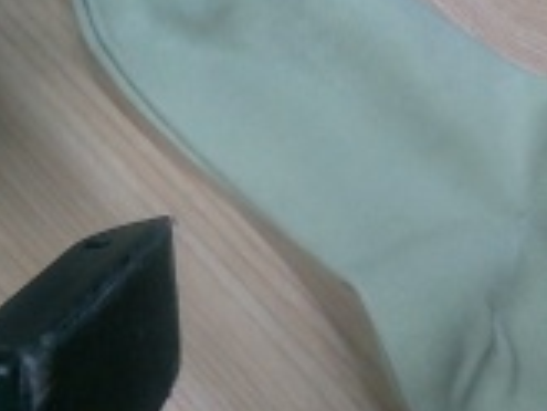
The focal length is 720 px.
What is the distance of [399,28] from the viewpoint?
0.634ft

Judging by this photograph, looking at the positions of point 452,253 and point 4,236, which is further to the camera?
point 4,236

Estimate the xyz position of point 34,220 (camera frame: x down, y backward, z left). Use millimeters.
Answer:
(4, -195, 59)

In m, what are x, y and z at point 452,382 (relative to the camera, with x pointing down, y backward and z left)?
(0.037, -0.146, -0.037)

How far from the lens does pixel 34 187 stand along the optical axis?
200 millimetres

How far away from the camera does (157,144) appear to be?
0.201m

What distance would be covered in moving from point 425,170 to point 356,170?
18 millimetres

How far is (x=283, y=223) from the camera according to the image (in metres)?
0.182

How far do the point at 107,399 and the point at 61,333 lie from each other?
12 mm

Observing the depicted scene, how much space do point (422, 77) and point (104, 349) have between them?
0.134 metres

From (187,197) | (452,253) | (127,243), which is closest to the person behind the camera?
(127,243)

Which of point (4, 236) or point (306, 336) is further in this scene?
point (4, 236)

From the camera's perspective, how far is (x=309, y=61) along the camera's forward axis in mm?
202

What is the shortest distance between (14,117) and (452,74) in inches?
4.72

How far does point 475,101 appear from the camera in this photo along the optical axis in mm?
182

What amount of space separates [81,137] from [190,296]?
5.8 cm

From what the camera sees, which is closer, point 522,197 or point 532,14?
point 522,197

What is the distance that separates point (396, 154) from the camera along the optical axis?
0.187 meters

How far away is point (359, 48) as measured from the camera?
19.7cm

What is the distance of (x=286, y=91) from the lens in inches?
7.87

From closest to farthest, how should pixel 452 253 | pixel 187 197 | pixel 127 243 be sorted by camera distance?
1. pixel 127 243
2. pixel 452 253
3. pixel 187 197

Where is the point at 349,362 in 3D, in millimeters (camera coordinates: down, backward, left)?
(36, -164, -18)

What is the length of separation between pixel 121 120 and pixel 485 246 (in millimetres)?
105
